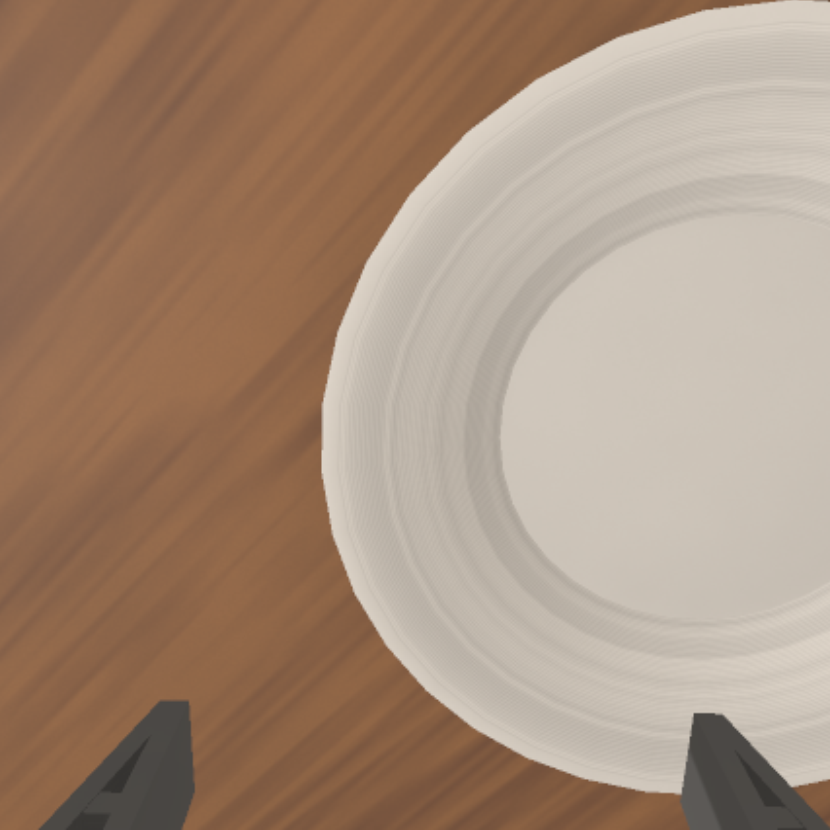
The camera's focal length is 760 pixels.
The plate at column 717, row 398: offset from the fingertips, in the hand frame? 0.058 m right, 0.014 m up, 0.079 m forward.
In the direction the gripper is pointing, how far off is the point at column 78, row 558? 0.088 m.
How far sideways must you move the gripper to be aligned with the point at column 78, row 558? 0.081 m left.
